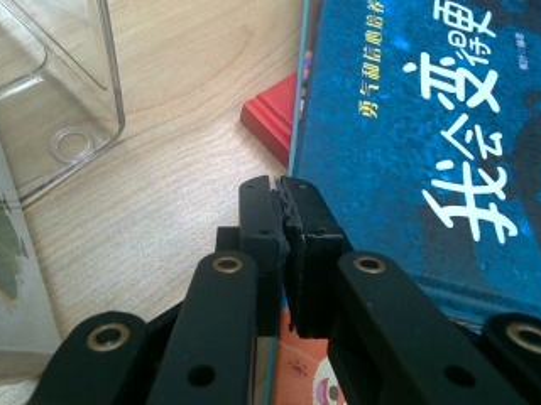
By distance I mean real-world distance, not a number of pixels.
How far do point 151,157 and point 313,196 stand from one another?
7.6cm

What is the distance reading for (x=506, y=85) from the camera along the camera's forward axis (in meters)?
0.160

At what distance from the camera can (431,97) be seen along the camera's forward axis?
0.481 feet

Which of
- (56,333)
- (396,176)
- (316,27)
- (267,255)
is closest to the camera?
(267,255)

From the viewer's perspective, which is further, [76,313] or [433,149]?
[433,149]

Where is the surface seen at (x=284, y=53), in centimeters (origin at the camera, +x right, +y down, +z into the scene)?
(0.7, -7.2, 17.8)

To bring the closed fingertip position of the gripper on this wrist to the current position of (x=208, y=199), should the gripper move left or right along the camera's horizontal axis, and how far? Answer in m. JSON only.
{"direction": "left", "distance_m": 0.023}

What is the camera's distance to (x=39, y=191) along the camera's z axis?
0.408ft

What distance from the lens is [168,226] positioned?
131 millimetres

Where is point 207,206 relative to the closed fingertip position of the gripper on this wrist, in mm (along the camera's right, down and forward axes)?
(-24, -6, 24)

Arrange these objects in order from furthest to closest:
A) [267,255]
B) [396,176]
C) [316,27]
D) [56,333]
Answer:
[316,27]
[396,176]
[56,333]
[267,255]

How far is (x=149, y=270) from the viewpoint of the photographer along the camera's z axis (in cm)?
12.4

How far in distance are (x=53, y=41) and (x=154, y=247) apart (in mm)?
102

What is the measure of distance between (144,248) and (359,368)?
0.278ft

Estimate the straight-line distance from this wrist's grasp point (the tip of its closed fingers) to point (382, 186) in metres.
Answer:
0.041

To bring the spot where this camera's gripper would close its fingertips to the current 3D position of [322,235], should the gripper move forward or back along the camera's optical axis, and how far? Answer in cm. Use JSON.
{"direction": "back", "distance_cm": 3.8}

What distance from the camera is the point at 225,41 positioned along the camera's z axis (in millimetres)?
172

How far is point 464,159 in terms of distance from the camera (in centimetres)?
13.8

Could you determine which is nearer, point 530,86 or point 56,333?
point 56,333

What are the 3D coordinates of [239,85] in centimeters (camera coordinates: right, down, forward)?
(-1.4, -5.3, 16.4)

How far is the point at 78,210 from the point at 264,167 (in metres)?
0.072

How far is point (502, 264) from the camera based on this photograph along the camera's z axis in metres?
0.125

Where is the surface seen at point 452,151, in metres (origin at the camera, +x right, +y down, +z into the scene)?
(0.065, -0.019, 0.139)

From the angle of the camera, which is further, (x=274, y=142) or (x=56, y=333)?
(x=274, y=142)

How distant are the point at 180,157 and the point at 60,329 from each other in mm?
73

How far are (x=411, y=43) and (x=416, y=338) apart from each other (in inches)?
5.42

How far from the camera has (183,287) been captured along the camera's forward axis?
0.409 ft
